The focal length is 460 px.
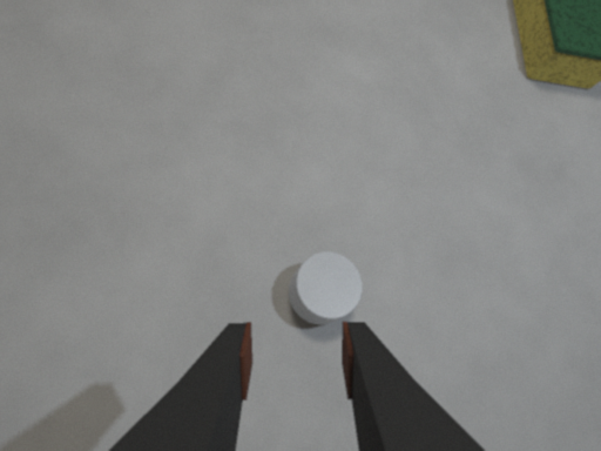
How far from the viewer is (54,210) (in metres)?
0.261

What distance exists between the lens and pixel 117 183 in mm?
274

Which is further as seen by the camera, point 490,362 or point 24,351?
point 490,362

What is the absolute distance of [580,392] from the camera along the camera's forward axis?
293 millimetres

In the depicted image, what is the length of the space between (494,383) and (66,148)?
0.970 ft

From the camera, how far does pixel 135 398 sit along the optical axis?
238mm

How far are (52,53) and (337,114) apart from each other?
0.621ft

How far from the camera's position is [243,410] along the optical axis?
0.247m

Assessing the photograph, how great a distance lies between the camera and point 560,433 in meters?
0.281

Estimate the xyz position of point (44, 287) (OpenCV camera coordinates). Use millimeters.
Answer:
(-137, 33, 246)

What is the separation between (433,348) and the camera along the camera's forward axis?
282mm

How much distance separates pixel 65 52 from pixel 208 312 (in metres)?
0.192

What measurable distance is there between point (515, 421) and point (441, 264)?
102mm

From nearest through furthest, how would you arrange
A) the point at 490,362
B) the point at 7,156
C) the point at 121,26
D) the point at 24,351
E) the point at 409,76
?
the point at 24,351, the point at 7,156, the point at 490,362, the point at 121,26, the point at 409,76

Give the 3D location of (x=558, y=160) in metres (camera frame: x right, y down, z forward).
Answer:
(0.198, -0.050, 0.355)

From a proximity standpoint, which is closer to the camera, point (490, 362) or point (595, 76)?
point (490, 362)

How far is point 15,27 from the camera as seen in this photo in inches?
11.56
